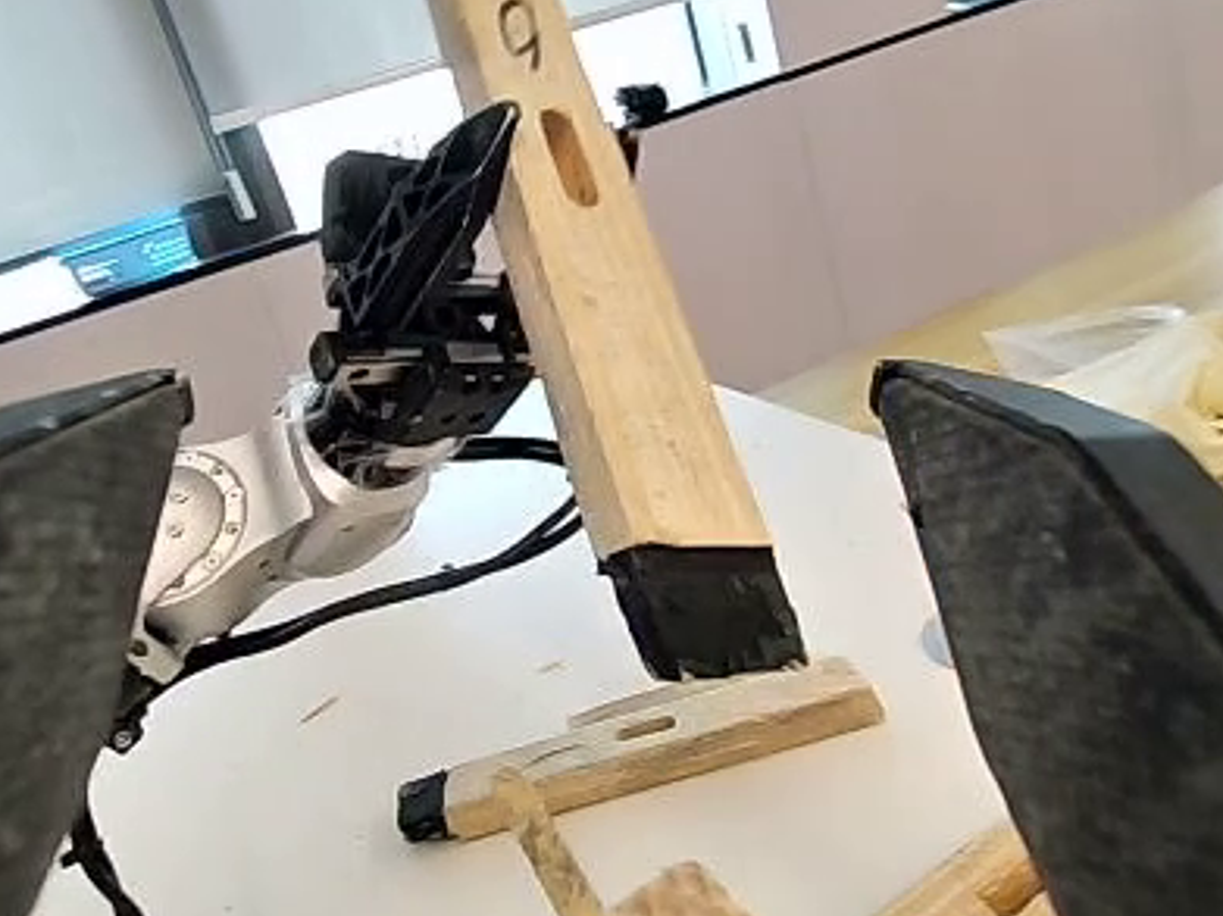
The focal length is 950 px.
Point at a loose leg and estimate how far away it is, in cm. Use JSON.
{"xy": [639, 745], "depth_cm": 48.0}
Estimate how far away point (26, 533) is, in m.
0.072
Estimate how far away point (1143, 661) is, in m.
0.061
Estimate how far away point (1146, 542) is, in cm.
6.2
